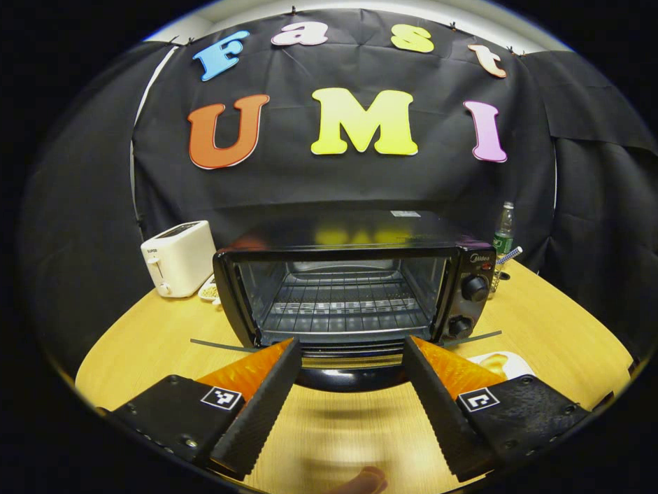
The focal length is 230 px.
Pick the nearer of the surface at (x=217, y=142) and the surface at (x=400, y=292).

The surface at (x=400, y=292) is the nearer one.

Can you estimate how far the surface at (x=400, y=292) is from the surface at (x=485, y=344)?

My estimate is 18.1 centimetres.

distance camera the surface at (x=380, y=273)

The surface at (x=380, y=273) sits about 43.4 centimetres away.

